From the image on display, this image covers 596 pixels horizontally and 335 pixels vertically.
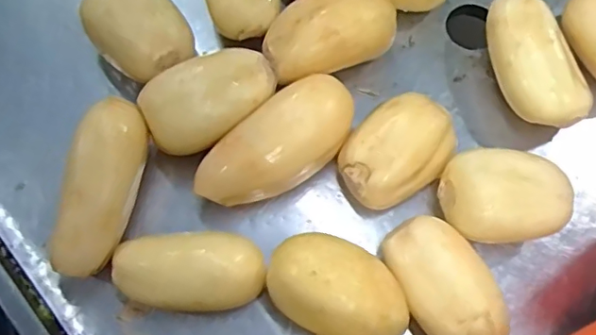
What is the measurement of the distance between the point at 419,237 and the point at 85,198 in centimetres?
29.2

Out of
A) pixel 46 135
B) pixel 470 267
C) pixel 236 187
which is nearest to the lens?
pixel 470 267

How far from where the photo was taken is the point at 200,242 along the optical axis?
492 millimetres

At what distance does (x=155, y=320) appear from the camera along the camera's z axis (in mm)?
517

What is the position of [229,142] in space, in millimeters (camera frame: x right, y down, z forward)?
(-62, -23, 508)

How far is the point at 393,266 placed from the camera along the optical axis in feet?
1.598

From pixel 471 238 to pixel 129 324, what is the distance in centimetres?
32.5

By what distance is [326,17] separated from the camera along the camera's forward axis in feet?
1.737

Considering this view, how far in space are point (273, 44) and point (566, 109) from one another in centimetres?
29.1

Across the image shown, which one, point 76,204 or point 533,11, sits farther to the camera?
point 533,11

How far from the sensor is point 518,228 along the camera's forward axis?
0.474 meters

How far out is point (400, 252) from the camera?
1.601 ft

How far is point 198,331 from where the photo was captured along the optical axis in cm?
51.4

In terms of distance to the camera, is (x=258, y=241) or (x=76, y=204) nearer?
(x=76, y=204)

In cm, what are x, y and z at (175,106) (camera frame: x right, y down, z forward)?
(-11.0, -5.5, 49.9)

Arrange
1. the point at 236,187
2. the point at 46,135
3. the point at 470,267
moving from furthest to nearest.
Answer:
the point at 46,135 > the point at 236,187 > the point at 470,267

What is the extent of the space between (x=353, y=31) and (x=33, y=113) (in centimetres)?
34.3

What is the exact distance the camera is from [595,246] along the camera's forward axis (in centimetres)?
54.1

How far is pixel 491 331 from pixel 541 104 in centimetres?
22.4

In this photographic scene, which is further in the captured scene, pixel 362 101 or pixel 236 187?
pixel 362 101

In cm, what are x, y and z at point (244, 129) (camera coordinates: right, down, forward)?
(-4.9, -3.5, 50.5)

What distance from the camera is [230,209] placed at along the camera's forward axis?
0.548 m

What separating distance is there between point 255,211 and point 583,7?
39.6 centimetres
